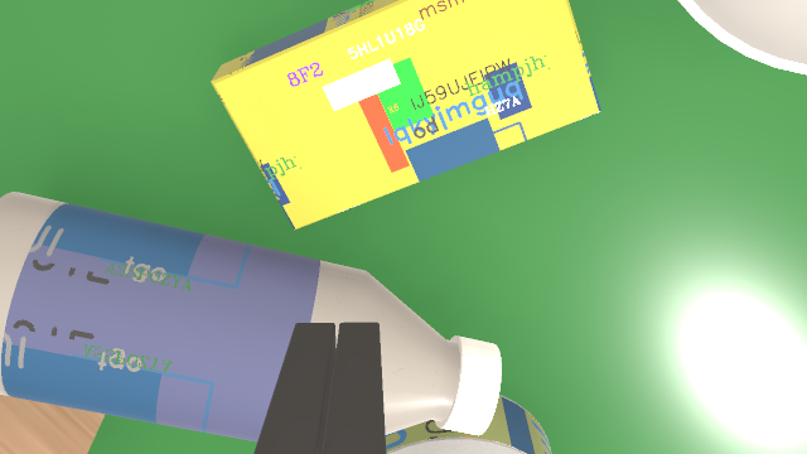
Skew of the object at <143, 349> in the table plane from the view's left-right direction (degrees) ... 16
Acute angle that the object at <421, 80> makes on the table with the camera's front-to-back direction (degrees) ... 70
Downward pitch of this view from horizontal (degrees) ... 61
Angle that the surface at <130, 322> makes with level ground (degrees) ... 37
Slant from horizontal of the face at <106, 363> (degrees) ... 10
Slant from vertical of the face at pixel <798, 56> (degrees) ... 9
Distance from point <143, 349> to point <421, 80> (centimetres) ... 10
